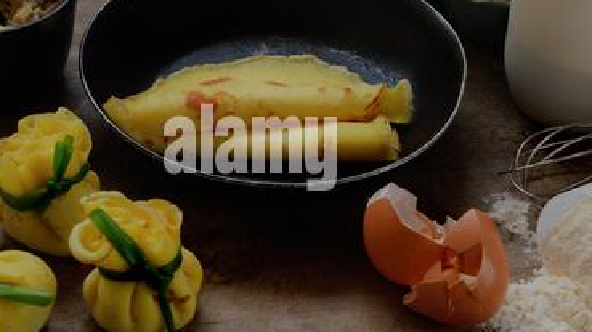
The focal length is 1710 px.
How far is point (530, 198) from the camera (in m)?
0.90
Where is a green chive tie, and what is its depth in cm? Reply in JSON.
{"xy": [140, 265], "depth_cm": 80.6}
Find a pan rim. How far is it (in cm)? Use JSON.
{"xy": [257, 180], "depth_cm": 89.3}
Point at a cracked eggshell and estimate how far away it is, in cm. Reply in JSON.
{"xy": [437, 259], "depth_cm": 83.6}
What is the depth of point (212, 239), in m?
0.88
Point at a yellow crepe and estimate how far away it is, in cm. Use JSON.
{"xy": [268, 100], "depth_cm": 92.4}
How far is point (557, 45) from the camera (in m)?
0.91
